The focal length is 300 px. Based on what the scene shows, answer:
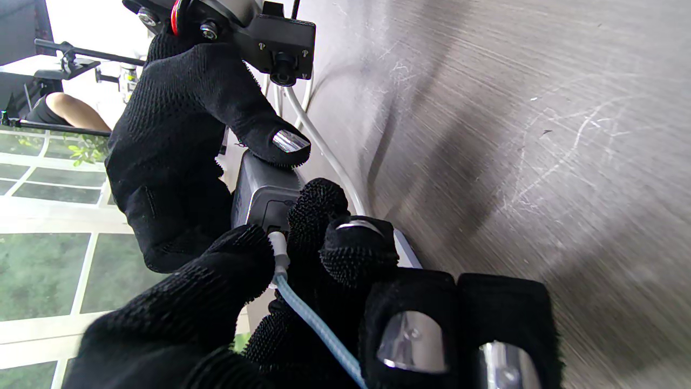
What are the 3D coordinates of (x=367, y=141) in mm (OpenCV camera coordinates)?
(23, -49, 221)

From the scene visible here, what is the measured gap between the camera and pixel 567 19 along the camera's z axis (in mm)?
108

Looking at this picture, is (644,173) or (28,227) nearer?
(644,173)

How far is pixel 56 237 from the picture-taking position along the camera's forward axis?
2.143 ft

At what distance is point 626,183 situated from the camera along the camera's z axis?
0.092 metres

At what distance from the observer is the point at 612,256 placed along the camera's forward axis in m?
0.094

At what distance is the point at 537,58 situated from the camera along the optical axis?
0.383ft

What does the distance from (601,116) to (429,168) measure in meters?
0.078

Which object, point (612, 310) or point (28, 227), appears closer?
point (612, 310)

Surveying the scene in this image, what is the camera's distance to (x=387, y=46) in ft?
0.672

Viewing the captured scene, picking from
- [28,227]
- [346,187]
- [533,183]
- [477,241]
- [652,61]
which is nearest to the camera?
[652,61]

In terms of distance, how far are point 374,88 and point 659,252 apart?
178 millimetres

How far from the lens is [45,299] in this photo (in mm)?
551

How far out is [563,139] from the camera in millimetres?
108

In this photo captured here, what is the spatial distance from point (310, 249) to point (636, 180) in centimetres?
10.3

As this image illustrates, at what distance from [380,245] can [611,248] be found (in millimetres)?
82

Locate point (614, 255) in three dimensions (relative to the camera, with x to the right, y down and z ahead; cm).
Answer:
(8.9, 1.6, 9.3)

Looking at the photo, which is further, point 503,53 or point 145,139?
point 145,139

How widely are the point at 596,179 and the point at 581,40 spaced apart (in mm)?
50

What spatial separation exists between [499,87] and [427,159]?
0.050 m

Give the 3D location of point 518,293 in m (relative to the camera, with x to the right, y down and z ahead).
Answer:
(0.037, 0.018, 0.060)

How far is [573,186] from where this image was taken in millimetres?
104

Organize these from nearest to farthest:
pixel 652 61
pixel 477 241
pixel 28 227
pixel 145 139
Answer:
pixel 652 61 → pixel 477 241 → pixel 145 139 → pixel 28 227
